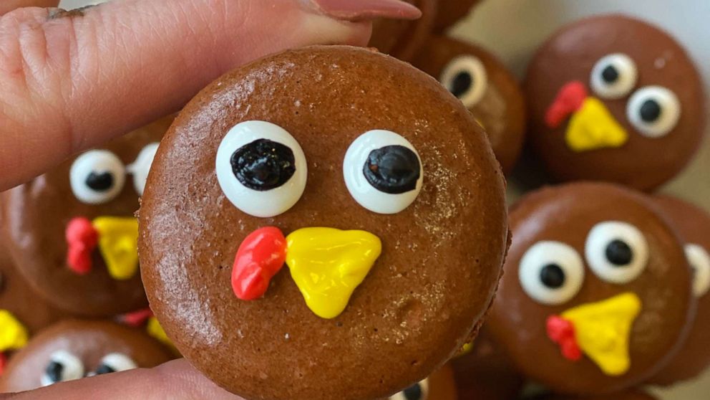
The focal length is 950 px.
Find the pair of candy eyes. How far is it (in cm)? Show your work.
Pixel: (283, 169)
Edge pixels: (215, 166), (422, 173)
Size in the image = √((422 - 215)² + (173 - 166)²) = 207 px
Actual size ≈ 2.5 cm
Depth = focal length × actual size / size in the image = 950 × 2.5 / 207 = 11.5 cm
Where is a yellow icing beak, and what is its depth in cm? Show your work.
Pixel: (330, 265)
Edge pixels: (300, 292), (368, 232)
Size in the image = √((368 - 300)² + (292 - 232)²) = 91 px
Actual size ≈ 1.1 cm
Depth = focal length × actual size / size in the image = 950 × 1.1 / 91 = 11.5 cm
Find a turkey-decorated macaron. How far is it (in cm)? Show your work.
Pixel: (592, 289)
Edge pixels: (587, 393), (596, 183)
Size in the image = √((596 - 587)² + (393 - 183)²) = 210 px
Actual size ≈ 4.2 cm
Depth = focal length × actual size / size in the image = 950 × 4.2 / 210 = 19.0 cm
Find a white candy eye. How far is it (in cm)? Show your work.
Pixel: (261, 168)
Edge pixels: (235, 125), (285, 211)
Size in the image = √((285 - 235)² + (211 - 125)²) = 99 px
Actual size ≈ 1.2 cm
Depth = focal length × actual size / size in the image = 950 × 1.2 / 99 = 11.5 cm
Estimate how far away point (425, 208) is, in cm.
12.1
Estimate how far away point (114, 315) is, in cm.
20.5
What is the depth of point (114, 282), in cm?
19.3
